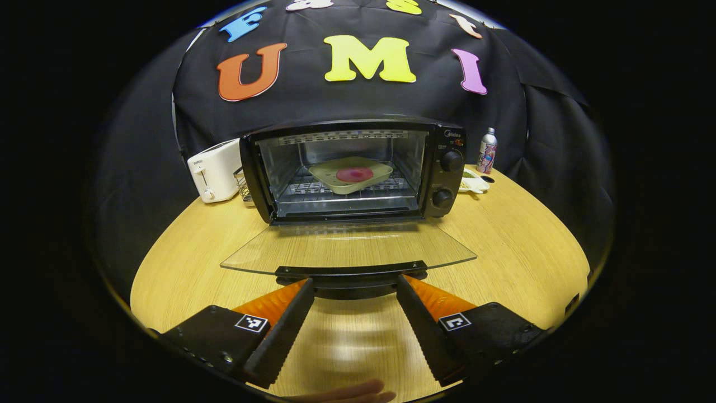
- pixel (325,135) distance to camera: 216mm
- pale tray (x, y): (381,170)
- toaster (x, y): (215,171)
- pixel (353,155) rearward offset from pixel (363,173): 105mm
